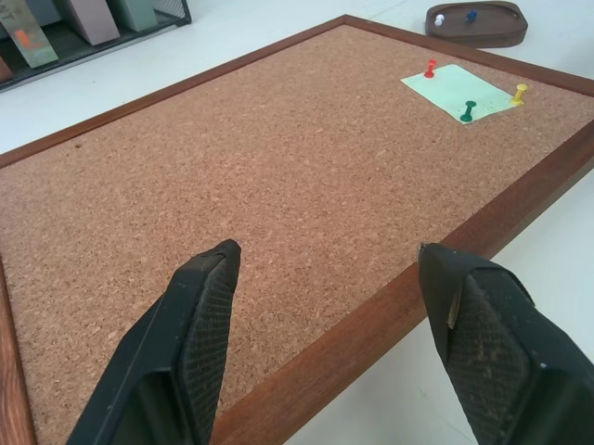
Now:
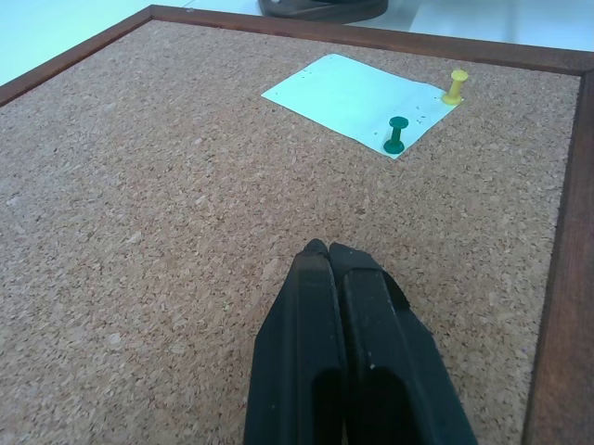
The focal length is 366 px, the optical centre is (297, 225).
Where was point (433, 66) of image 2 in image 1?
[517, 82]
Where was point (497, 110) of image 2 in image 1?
[541, 112]
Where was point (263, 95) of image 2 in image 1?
[401, 80]
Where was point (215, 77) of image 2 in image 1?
[376, 66]
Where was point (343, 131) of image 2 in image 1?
[441, 106]
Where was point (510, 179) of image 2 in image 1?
[523, 144]
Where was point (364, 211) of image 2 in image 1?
[435, 142]
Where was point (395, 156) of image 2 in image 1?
[465, 123]
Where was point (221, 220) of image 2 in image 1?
[362, 131]
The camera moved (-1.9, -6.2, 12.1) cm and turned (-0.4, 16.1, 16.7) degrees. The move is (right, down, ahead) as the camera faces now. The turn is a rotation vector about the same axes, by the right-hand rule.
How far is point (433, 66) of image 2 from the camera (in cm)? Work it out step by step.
Same point in image 1: (517, 82)
Lens distortion: small
Without the rotation = (517, 82) rotated by (0.4, -16.1, -16.7) degrees = (352, 56)
Parallax in x = 352 - 433 = -81 px
Pixels from centre = 352 - 297 = 55 px
Depth = (focal length × move right - pixels from centre × move ahead) / parallax = (366 × (-1.9) - 55 × 12.1) / (-81) = (-695.4 - 665.5) / (-81) = -1360.9 / (-81) = 16.8 cm
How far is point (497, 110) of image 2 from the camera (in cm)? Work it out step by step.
Same point in image 1: (541, 112)
Lens distortion: small
Without the rotation = (541, 112) rotated by (0.4, -16.1, -16.7) degrees = (378, 78)
Parallax in x = 378 - 497 = -119 px
Pixels from centre = 378 - 297 = 81 px
Depth = (focal length × move right - pixels from centre × move ahead) / parallax = (366 × (-1.9) - 81 × 12.1) / (-119) = (-695.4 - 980.1) / (-119) = -1675.5 / (-119) = 14.1 cm
